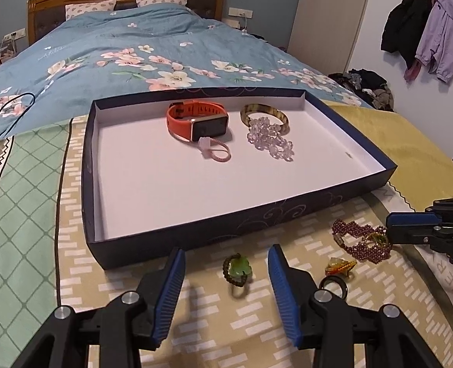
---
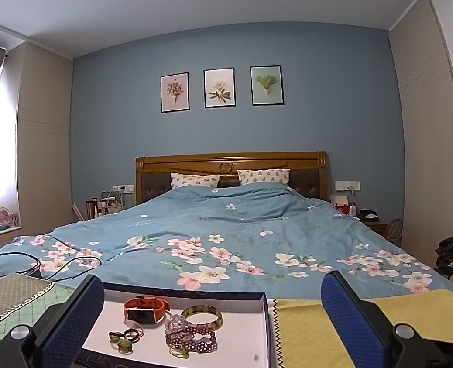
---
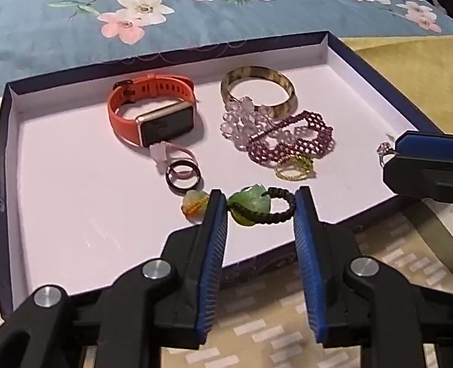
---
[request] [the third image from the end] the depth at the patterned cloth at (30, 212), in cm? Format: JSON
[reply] {"value_cm": 14.5}
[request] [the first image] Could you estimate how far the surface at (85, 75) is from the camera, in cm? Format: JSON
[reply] {"value_cm": 45.5}
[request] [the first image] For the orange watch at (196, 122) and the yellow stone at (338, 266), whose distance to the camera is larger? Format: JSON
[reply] {"value": "orange watch"}
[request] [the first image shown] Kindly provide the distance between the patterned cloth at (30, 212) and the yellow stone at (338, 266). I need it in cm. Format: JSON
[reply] {"value_cm": 24.1}
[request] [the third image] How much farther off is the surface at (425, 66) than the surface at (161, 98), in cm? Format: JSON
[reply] {"value_cm": 7.2}
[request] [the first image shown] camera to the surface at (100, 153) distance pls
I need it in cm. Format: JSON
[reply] {"value_cm": 20.6}
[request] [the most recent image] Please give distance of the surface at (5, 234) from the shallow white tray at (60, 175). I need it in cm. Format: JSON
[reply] {"value_cm": 6.8}
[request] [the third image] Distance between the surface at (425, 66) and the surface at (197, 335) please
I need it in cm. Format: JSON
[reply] {"value_cm": 39.9}
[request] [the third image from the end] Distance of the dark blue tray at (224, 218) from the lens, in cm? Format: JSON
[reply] {"value_cm": 13.9}
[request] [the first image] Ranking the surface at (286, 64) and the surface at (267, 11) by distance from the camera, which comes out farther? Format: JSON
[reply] {"value": "surface at (267, 11)"}
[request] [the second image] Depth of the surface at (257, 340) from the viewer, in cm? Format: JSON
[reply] {"value_cm": 31.3}
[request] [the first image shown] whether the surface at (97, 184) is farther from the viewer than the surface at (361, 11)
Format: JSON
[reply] {"value": false}
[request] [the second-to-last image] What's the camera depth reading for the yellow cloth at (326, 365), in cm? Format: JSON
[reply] {"value_cm": 24.4}
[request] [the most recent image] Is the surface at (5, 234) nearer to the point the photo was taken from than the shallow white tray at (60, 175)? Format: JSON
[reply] {"value": true}
